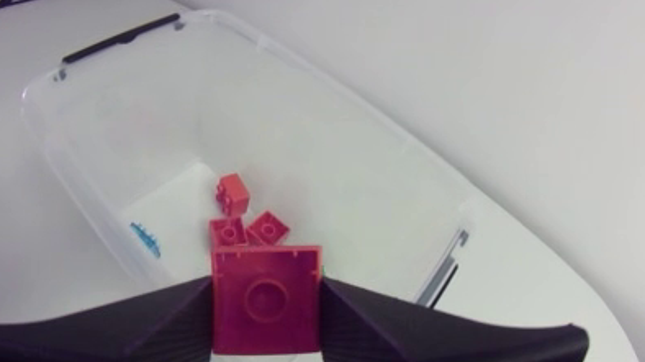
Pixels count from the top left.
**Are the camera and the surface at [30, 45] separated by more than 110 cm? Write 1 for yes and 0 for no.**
0

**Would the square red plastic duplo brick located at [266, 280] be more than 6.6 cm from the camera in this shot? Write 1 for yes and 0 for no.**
1

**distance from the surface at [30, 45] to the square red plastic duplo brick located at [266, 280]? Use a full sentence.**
Between the surface at [30, 45] and the square red plastic duplo brick located at [266, 280], the distance is 66.0 cm.

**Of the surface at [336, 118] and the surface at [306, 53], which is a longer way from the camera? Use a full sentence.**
In this photo, of the surface at [336, 118] and the surface at [306, 53], the more distant one is the surface at [306, 53].

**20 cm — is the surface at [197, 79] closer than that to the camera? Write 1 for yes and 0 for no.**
0

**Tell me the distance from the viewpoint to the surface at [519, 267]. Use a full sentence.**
The estimated depth of the surface at [519, 267] from the camera is 44.4 cm.

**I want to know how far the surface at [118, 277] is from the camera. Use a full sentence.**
The z-distance from the camera to the surface at [118, 277] is 30.3 cm.

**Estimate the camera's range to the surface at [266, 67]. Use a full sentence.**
The estimated depth of the surface at [266, 67] from the camera is 29.1 cm.

